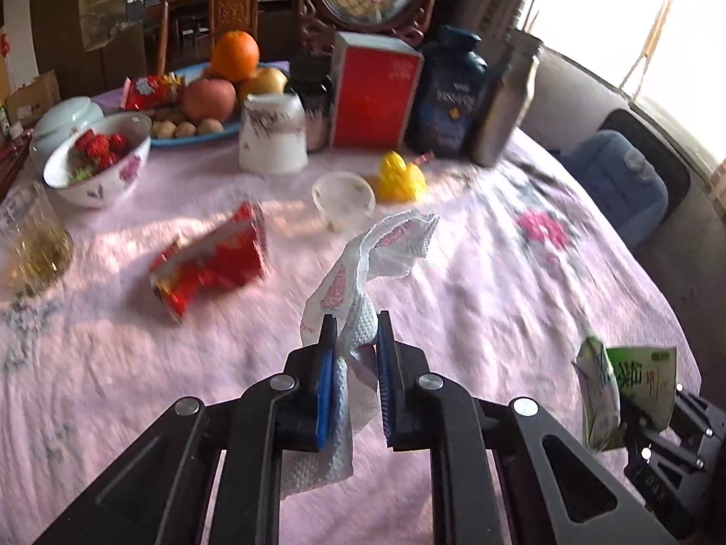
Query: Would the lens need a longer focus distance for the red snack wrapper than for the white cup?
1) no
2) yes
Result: 1
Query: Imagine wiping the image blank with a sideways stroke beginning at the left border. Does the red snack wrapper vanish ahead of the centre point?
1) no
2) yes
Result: 2
